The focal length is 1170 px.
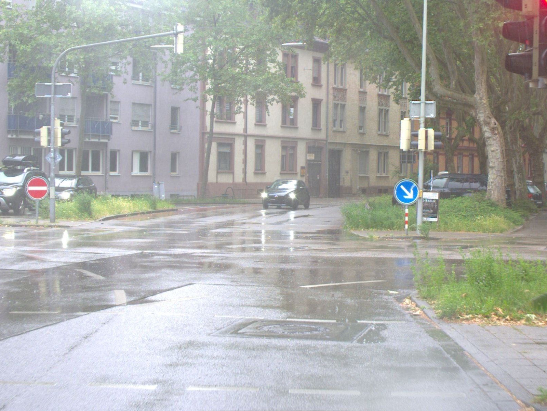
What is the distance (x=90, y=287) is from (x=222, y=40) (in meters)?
34.9

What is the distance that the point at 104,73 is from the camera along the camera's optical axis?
181 ft

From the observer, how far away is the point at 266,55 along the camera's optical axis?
71283 mm

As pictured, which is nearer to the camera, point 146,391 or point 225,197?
point 146,391

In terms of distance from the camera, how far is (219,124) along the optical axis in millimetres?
76348

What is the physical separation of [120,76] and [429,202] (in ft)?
95.9

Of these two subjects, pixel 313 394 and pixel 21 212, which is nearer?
pixel 313 394

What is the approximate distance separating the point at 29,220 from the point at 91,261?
2055mm

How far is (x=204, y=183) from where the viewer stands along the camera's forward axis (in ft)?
247

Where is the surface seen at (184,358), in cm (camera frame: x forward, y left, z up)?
(939, 71, -122)

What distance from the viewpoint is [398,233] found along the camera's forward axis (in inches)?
1195

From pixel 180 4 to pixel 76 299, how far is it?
2875 cm

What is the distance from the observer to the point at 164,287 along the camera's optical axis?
1489 cm

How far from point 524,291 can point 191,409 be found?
609 cm

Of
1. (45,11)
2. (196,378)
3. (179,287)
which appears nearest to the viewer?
(196,378)

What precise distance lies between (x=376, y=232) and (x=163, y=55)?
4288cm

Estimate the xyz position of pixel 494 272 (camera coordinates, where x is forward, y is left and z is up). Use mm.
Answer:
(13767, -2596, -783)

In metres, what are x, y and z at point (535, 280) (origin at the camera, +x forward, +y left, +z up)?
(14.29, -3.19, -0.91)

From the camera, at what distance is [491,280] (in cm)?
1305

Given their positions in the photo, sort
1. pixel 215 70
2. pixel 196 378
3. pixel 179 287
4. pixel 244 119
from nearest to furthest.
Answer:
pixel 196 378, pixel 179 287, pixel 215 70, pixel 244 119

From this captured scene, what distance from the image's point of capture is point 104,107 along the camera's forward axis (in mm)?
68101

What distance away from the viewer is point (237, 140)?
78.3 metres
